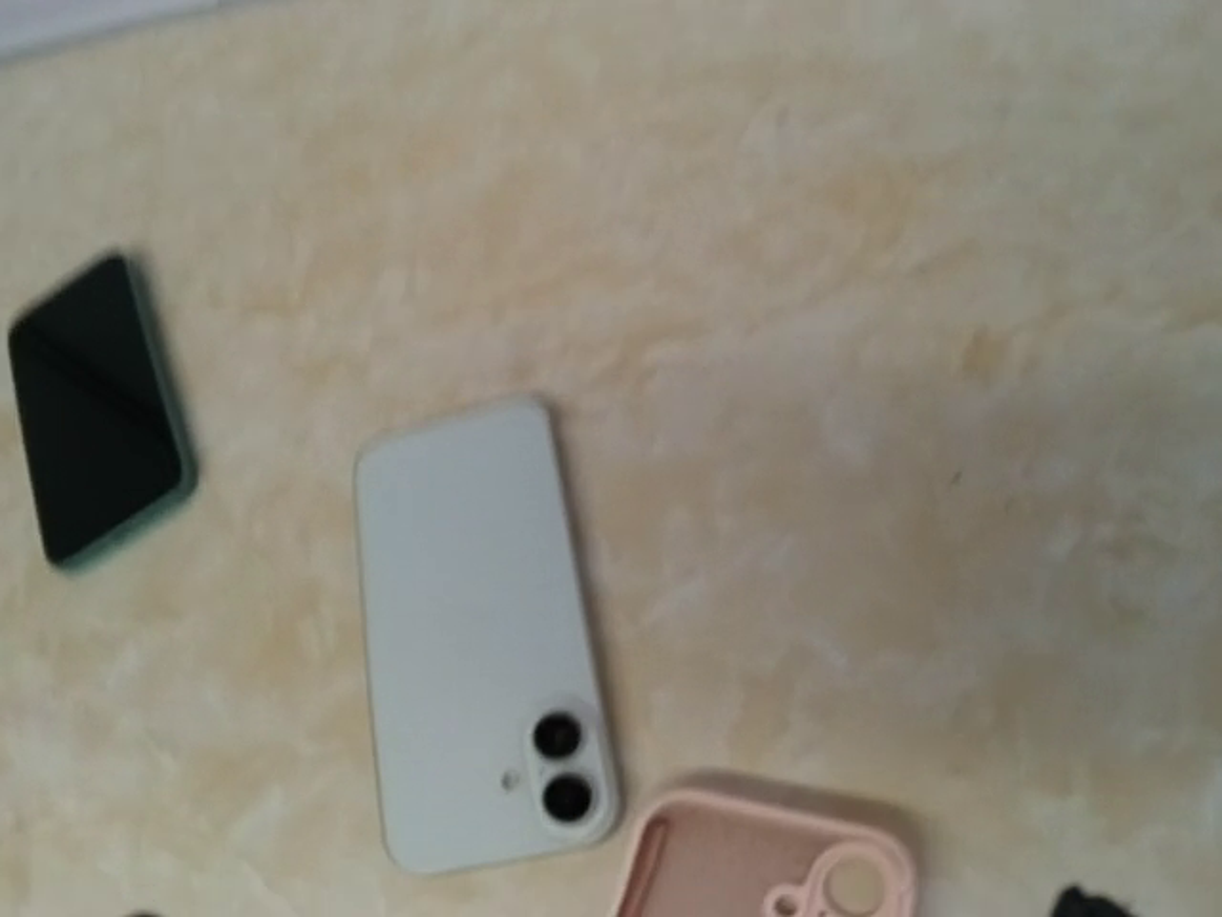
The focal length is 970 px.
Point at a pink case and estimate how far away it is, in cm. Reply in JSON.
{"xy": [715, 851], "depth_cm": 24.9}
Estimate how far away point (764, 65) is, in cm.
38.2
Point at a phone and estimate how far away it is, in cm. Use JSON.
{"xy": [489, 721], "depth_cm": 27.8}
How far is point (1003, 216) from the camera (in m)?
0.323
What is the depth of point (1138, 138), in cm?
32.5
